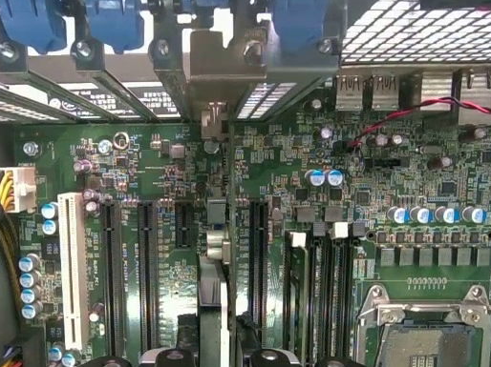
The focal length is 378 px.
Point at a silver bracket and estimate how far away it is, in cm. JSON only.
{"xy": [218, 66], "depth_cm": 9.7}
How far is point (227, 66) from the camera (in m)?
0.097
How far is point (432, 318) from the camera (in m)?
0.210
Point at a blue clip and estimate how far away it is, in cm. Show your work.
Position in the image: (118, 14)
Edges: (88, 16), (139, 11)
Span in pixels = √((139 - 88)² + (16 - 11)²) = 51 px
Physical span ≈ 1.1 cm
Distance = focal length · physical span / span in pixels = 378 · 1.1 / 51 = 8.2 cm
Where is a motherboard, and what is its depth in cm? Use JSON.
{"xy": [152, 165], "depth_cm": 20.7}
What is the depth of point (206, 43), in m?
0.097
